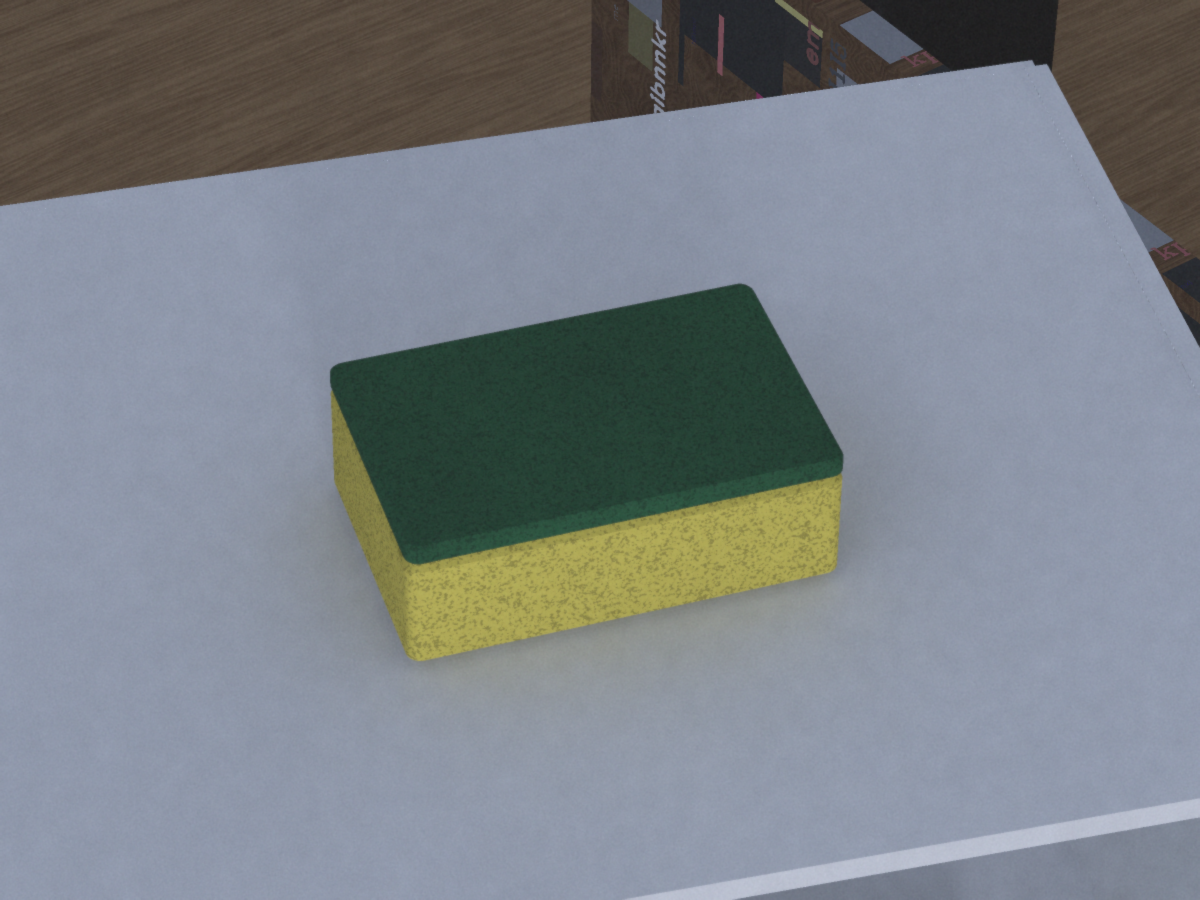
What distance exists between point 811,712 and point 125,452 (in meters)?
0.199

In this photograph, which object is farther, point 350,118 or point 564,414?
point 350,118

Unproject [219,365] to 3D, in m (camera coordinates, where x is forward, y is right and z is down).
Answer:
(1.176, -0.102, -0.023)

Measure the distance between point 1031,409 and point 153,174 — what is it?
269.4 centimetres

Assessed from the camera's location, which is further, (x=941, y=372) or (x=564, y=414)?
(x=941, y=372)

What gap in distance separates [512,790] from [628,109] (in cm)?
122.3

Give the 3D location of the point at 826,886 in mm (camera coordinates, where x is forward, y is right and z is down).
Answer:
(1342, 69, 133)

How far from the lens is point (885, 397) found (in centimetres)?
116.9

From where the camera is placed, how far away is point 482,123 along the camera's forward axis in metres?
3.862

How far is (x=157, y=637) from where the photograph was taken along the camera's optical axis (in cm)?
109.7

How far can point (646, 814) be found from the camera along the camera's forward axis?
1.053 metres

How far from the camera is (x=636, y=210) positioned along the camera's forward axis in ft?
4.028

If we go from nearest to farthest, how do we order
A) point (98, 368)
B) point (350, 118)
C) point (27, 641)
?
point (27, 641)
point (98, 368)
point (350, 118)

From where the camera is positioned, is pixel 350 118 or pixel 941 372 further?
pixel 350 118

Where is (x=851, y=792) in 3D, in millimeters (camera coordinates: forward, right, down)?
(1059, 61, 82)

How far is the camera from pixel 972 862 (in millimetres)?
1350

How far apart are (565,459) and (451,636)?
0.171 feet

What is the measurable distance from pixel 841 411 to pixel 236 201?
18.7cm

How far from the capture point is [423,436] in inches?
43.12

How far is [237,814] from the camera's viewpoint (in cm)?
105.2

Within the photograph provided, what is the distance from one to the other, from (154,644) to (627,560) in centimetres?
12.0

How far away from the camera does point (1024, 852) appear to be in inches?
53.29

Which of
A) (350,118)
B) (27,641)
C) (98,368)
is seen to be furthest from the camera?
(350,118)
